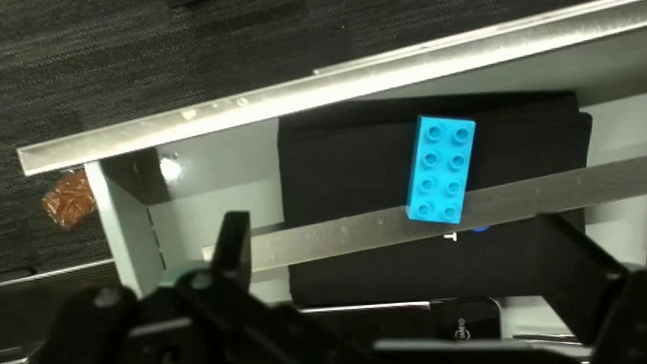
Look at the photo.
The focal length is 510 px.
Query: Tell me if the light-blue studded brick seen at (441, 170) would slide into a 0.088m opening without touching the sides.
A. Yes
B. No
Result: A. Yes
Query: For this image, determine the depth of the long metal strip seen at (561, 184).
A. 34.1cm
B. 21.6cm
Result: A. 34.1cm
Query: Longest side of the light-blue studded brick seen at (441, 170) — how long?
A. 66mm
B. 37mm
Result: A. 66mm
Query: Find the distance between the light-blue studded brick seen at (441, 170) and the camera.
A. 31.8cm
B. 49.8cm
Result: A. 31.8cm
